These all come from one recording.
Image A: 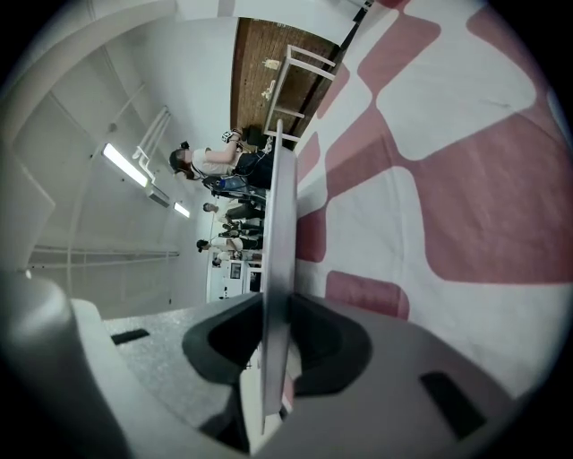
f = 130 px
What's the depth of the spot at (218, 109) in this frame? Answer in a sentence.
In this image, the depth of the spot at (218, 109) is roughly 202 cm.
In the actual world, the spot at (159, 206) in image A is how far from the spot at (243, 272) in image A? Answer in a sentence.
The spot at (159, 206) in image A and the spot at (243, 272) in image A are 355 cm apart.
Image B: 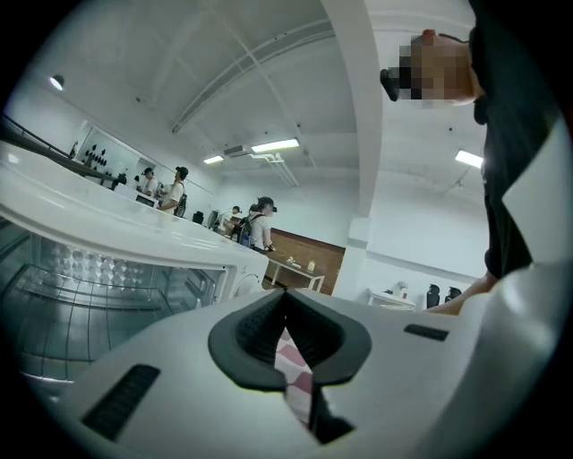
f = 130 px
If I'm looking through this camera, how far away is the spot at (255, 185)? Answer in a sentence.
The distance between the lens and the spot at (255, 185) is 466 cm.
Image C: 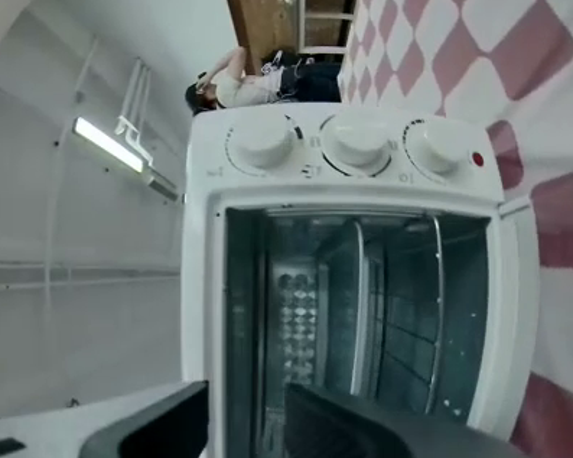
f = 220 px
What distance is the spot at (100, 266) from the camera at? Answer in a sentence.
Relative to the camera, the spot at (100, 266) sits at a depth of 232 cm.
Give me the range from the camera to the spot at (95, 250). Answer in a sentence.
The distance between the lens and the spot at (95, 250) is 234 cm.
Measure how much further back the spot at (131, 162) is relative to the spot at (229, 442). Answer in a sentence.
The additional distance from the camera to the spot at (131, 162), beyond the spot at (229, 442), is 240 cm.
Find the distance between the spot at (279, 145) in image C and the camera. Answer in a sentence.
By my estimate, the spot at (279, 145) in image C is 14 cm from the camera.
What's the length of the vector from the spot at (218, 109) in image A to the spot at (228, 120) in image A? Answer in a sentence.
Going straight from the spot at (218, 109) in image A to the spot at (228, 120) in image A covers 31 cm.
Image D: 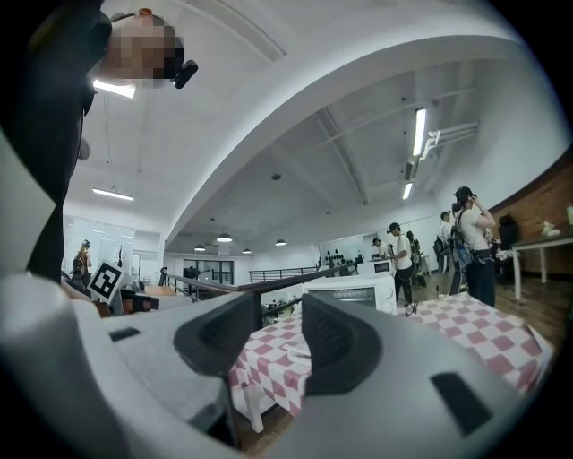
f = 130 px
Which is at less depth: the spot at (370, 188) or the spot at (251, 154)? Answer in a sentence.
From the camera's viewpoint, the closer of the spot at (370, 188) and the spot at (251, 154) is the spot at (251, 154).
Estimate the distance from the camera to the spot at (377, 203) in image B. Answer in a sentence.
The depth at the spot at (377, 203) in image B is 262 cm.
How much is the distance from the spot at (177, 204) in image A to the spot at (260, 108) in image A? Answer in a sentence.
A straight line from the spot at (177, 204) in image A to the spot at (260, 108) in image A would be 338 cm long.
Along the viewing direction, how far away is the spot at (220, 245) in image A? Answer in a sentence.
The range from the camera to the spot at (220, 245) in image A is 240 cm.
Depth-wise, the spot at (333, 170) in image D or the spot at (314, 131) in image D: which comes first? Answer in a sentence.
Of the spot at (333, 170) in image D and the spot at (314, 131) in image D, the one in front from the camera's view is the spot at (314, 131) in image D.
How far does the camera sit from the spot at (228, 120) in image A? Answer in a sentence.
The spot at (228, 120) in image A sits 231 cm from the camera.
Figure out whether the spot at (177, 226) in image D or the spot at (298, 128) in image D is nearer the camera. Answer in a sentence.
Out of the spot at (298, 128) in image D and the spot at (177, 226) in image D, closest to the camera is the spot at (298, 128) in image D.
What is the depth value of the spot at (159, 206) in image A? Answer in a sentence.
The spot at (159, 206) in image A is at a depth of 329 cm.
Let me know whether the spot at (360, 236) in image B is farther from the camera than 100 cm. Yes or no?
yes
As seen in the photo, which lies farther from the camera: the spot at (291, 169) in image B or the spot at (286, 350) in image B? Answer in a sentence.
When the spot at (291, 169) in image B and the spot at (286, 350) in image B are compared by camera distance, the farther is the spot at (291, 169) in image B.
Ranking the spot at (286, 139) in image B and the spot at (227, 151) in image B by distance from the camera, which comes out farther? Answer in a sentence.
Checking the spot at (286, 139) in image B against the spot at (227, 151) in image B, the farther from the camera turns out to be the spot at (227, 151) in image B.
